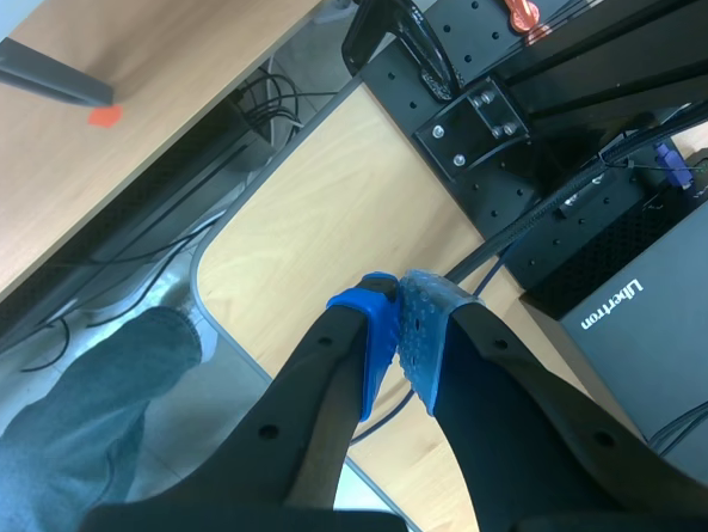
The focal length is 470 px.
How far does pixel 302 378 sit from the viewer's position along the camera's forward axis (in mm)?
80

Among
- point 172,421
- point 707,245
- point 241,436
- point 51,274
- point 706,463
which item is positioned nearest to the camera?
point 241,436

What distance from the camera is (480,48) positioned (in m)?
0.407

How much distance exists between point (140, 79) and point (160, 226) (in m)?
0.289

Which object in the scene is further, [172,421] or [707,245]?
[172,421]

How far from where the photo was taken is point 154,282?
3.891 ft

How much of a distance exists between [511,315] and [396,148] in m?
0.196

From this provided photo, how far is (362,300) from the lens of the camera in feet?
0.355

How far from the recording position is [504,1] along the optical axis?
1.316 ft

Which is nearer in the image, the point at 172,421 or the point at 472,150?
the point at 472,150

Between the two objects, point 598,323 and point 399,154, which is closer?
point 598,323

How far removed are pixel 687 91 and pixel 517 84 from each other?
13.6 centimetres

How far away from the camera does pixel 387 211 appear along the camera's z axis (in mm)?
431

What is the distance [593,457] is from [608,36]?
23.3 centimetres

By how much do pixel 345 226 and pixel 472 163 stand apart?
4.92 inches

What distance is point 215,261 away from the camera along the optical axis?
0.422 meters

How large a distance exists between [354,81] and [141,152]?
0.198 meters

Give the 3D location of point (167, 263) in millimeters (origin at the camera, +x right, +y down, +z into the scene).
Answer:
(-468, -6, 1181)

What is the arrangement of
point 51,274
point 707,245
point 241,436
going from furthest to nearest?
point 51,274
point 707,245
point 241,436

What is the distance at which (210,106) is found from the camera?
42.4cm

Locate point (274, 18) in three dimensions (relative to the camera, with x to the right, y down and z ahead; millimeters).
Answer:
(-69, -213, 406)

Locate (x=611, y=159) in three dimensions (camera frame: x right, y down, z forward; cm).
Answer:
(18.1, -7.5, 32.8)

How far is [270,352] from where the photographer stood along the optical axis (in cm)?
44.2
